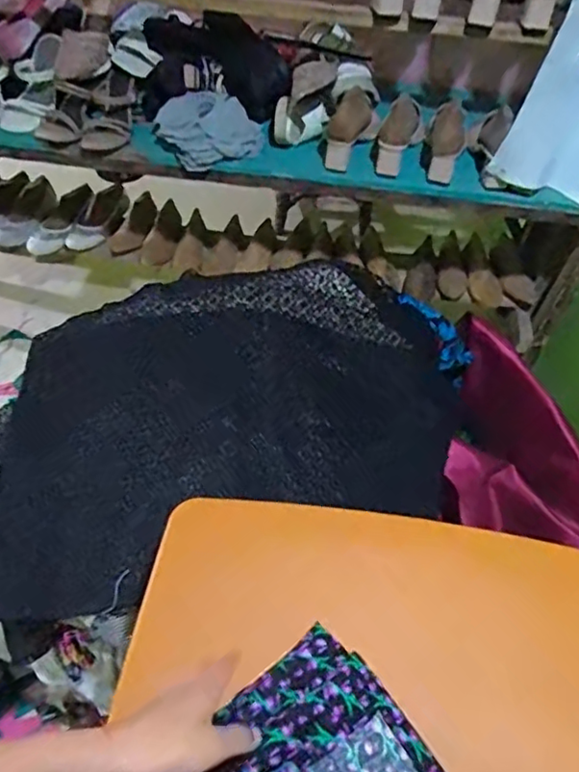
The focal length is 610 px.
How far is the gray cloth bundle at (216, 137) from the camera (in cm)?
119.4
